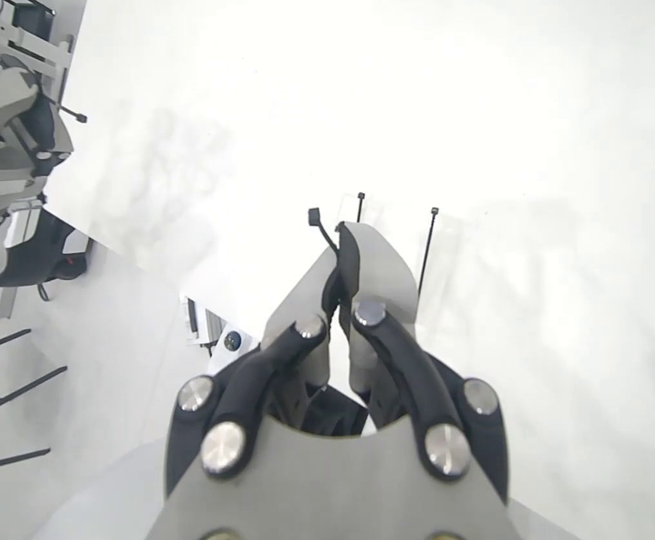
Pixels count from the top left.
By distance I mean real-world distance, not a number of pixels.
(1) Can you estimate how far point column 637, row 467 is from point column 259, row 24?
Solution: 0.500 metres
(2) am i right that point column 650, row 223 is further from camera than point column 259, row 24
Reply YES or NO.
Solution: NO
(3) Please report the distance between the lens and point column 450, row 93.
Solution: 0.225 metres
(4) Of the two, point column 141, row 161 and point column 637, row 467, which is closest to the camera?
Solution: point column 637, row 467
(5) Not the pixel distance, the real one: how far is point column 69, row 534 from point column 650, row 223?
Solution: 0.577 metres
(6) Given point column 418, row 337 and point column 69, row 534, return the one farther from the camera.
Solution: point column 69, row 534
